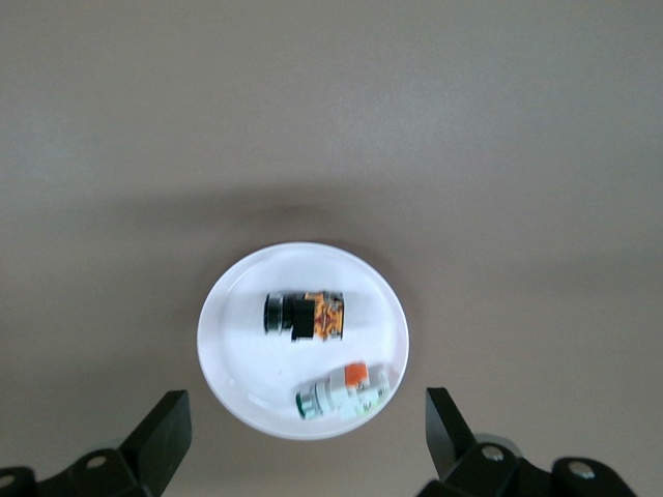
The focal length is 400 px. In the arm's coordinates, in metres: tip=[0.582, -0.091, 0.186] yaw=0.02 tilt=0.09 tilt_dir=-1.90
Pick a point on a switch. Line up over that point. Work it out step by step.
Switch: at (304, 317)
Going straight down, the gripper lands at: (326, 273)
Gap right in the picture ≈ -0.019 m
Gap up in the picture ≈ -0.031 m
Picture right, in the arm's axes = (cos(yaw), sin(yaw)) = (cos(0.02), sin(0.02)) = (1.000, 0.020)
Picture up, in the arm's axes = (-sin(yaw), cos(yaw)) = (-0.020, 1.000)
Move = gap right × picture right + gap up × picture up = -0.019 × (1.000, 0.020) + (-0.031) × (-0.020, 1.000) = (-0.018, -0.031) m
Target = tip + move = (0.582, -0.091) + (-0.018, -0.031) = (0.564, -0.122) m
Distance to move = √((-0.018)² + (-0.031)²) = 0.036 m
Lined up already (within 0.02 m)? 0.036 ≥ 0.02, so no
